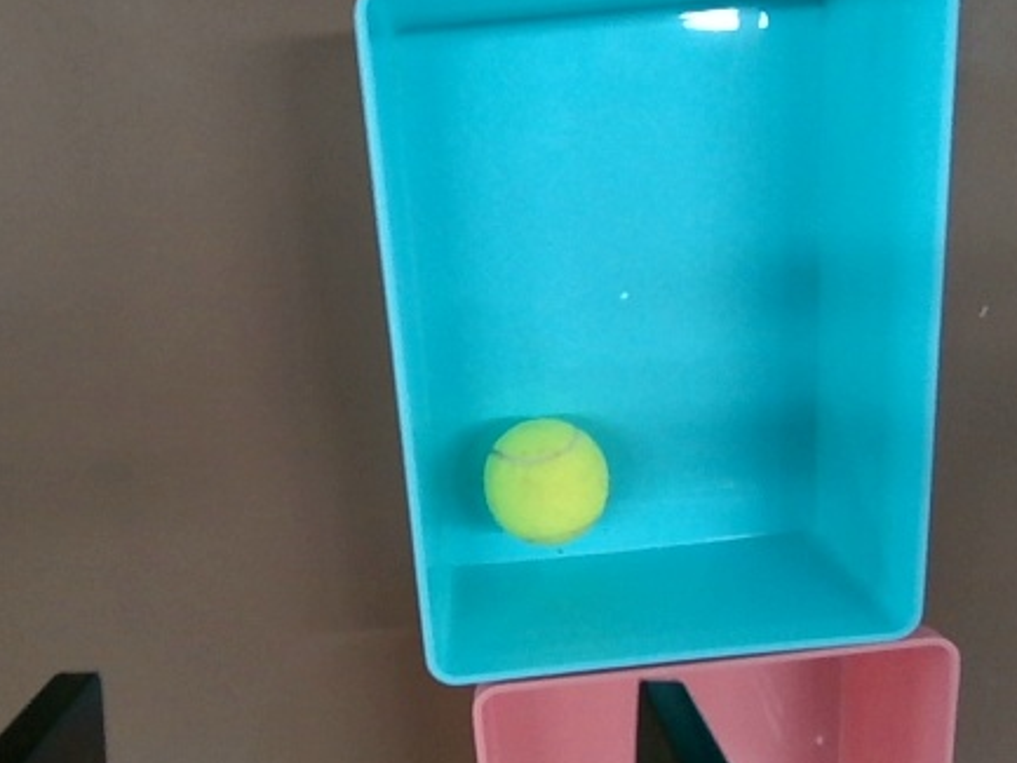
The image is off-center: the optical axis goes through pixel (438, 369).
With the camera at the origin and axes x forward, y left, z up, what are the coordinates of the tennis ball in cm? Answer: [46.2, -5.5, -5.6]
